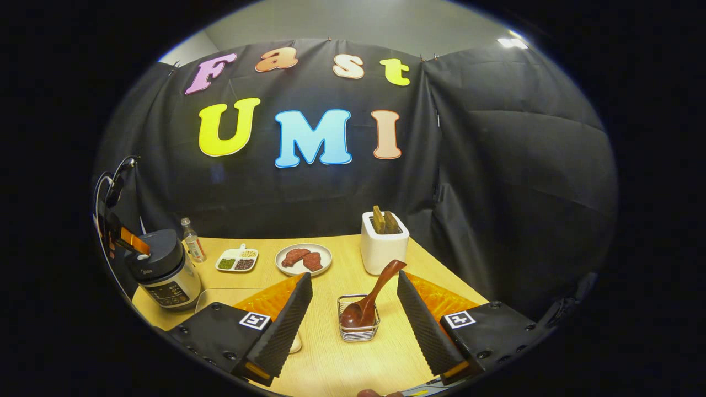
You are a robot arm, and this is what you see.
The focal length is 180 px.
> In the actual world, pixel (288, 243) is how far from the wooden spoon at (371, 301)? Round it.
51 centimetres.
> Does the wooden spoon at (371, 301) or pixel (458, 202) sit farther from the camera?
Pixel (458, 202).
> Given 82 centimetres, is pixel (389, 237) nearer the camera than that? True or false?
True.
> How far away from the viewer does pixel (343, 209) sit? Round it.
87 centimetres.
> How far does pixel (499, 221) lie from the point of view of this shot? Round it.
60 centimetres.
> Can you measure pixel (499, 221) to pixel (308, 175)? Round it.
92 centimetres.
